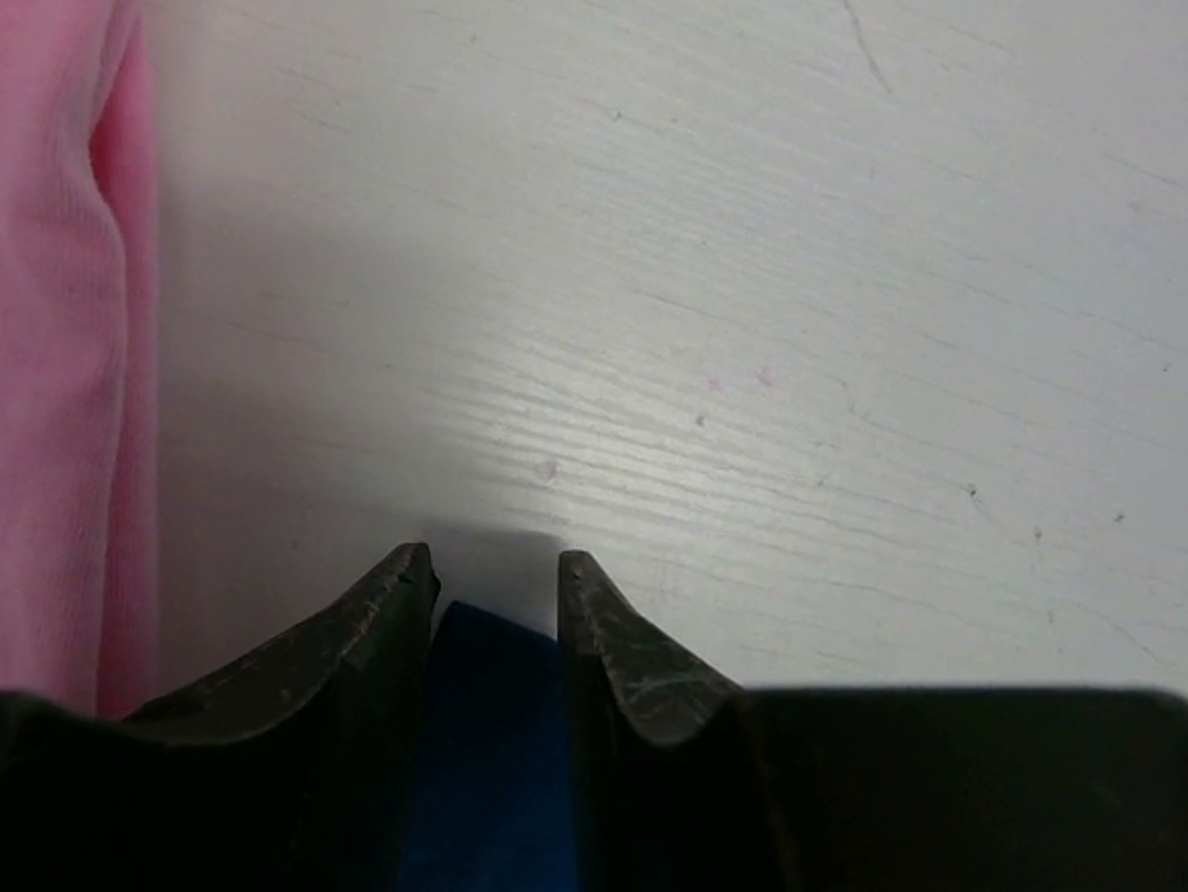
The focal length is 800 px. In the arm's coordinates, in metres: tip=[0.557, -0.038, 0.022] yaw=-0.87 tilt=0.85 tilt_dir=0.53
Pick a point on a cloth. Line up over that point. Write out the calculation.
Cloth: at (19, 239)
Spot straight below the gripper: (487, 563)
Gap right in the image ≈ -0.064 m
Gap up in the image ≈ 0.047 m
Image right, in the arm's axes = (cos(yaw), sin(yaw)) = (cos(-0.87), sin(-0.87)) = (0.645, -0.764)
Image up, in the arm's axes = (-sin(yaw), cos(yaw)) = (0.764, 0.645)
Move = gap right × image right + gap up × image up = -0.064 × (0.645, -0.764) + 0.047 × (0.764, 0.645) = (-0.005, 0.079) m
New position = tip + move = (0.557, -0.038) + (-0.005, 0.079) = (0.552, 0.041) m
Distance to move = √((-0.005)² + 0.079²) = 0.079 m
Lined up to begin with (within 0.02 m)? 0.079 ≥ 0.02, so no
